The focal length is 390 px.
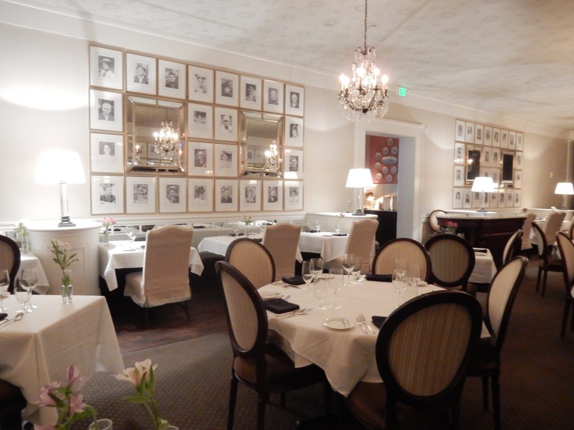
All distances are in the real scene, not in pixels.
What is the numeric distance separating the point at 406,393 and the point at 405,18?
14.0ft

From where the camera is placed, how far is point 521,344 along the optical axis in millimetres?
3426

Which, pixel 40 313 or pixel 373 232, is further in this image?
pixel 373 232

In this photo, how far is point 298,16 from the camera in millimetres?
4430

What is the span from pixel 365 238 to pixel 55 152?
11.5 feet

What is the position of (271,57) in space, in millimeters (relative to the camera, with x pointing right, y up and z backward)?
(-229, 2343, -5727)

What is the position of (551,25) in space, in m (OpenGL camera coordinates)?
(3.12, 2.24, -4.55)

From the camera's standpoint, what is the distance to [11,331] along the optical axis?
1671 mm

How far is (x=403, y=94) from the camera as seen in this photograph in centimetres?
729

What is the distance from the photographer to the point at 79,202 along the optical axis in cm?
446

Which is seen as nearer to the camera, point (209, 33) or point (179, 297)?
point (179, 297)

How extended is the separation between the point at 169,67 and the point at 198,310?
3.08m

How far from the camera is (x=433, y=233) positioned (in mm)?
8195

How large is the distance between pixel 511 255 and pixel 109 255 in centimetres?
394

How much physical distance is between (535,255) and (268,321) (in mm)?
8677

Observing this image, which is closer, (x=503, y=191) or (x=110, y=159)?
(x=110, y=159)

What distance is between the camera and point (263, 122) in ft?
18.9

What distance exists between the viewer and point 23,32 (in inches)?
161

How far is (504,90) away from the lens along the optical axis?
7426 millimetres

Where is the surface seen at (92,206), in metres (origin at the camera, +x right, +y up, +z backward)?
(-2.29, 0.10, -4.55)

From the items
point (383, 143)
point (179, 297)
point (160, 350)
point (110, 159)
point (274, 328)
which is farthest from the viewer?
point (383, 143)

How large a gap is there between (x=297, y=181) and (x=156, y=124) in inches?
91.0

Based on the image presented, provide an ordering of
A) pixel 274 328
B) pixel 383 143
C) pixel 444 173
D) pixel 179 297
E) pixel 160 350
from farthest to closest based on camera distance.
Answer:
pixel 383 143 → pixel 444 173 → pixel 179 297 → pixel 160 350 → pixel 274 328
